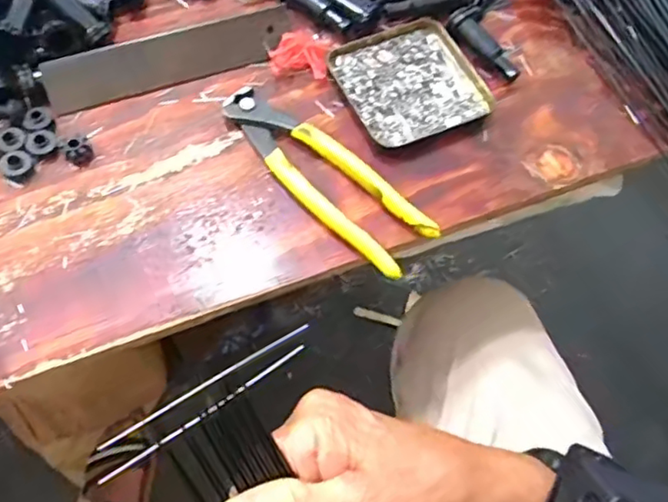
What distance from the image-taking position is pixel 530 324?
1.773 ft

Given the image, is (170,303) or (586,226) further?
(586,226)

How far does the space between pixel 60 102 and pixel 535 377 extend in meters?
0.410

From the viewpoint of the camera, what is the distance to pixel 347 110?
427mm

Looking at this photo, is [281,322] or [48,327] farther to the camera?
[281,322]

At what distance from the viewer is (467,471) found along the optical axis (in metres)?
0.274

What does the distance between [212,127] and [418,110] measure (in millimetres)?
147

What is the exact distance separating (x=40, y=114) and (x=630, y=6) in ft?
1.410

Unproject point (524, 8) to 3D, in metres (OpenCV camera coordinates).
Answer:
(0.157, -0.200, 0.487)

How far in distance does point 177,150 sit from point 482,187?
0.210m

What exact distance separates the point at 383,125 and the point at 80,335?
237 millimetres

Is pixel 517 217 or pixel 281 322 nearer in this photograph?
pixel 517 217

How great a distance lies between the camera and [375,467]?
26.6 cm

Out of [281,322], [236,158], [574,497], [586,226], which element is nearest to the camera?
[574,497]

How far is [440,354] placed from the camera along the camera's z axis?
1.741 ft

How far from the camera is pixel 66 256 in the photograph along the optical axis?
1.232ft

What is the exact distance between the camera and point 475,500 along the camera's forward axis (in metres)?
0.268

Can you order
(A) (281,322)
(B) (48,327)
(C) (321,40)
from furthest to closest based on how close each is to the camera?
(A) (281,322)
(C) (321,40)
(B) (48,327)

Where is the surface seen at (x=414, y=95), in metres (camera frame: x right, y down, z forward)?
(0.059, -0.114, 0.437)

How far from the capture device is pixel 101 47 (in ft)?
1.394

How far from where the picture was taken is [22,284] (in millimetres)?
366

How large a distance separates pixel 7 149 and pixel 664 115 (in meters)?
0.454

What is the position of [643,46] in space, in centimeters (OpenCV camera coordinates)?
(22.8, -15.1, 44.0)
